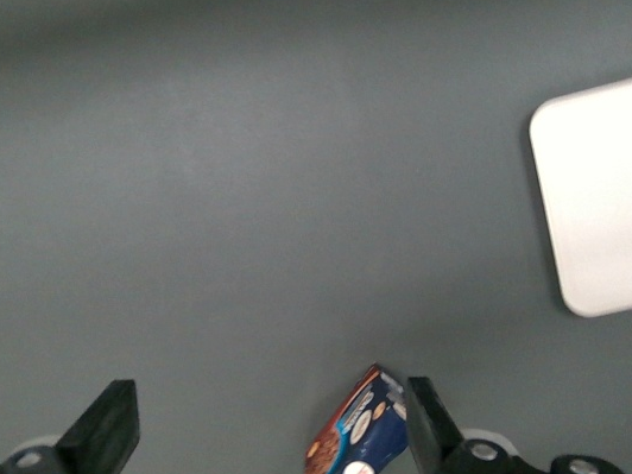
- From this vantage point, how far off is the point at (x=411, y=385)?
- 142 millimetres
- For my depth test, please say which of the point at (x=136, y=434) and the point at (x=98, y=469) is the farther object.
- the point at (x=136, y=434)
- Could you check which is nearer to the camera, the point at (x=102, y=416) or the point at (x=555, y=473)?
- the point at (x=555, y=473)
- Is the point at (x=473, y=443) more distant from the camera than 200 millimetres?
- no
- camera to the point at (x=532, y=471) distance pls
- 106 millimetres
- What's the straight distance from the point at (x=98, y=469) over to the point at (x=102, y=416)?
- 13 millimetres
